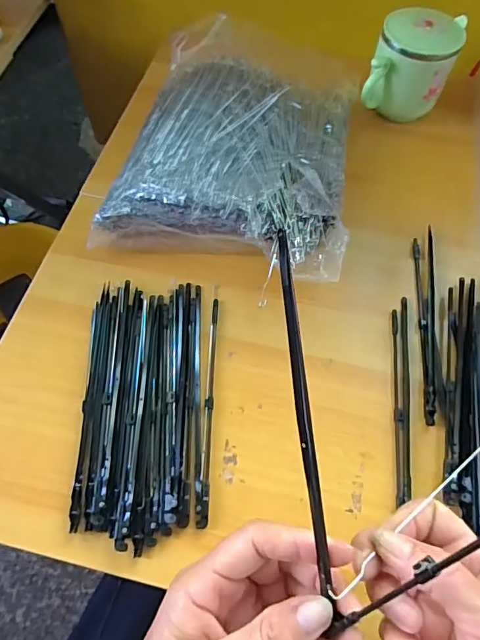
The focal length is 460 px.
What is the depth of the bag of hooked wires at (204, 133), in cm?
43.1
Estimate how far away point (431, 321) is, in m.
0.377
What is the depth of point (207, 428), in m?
0.342
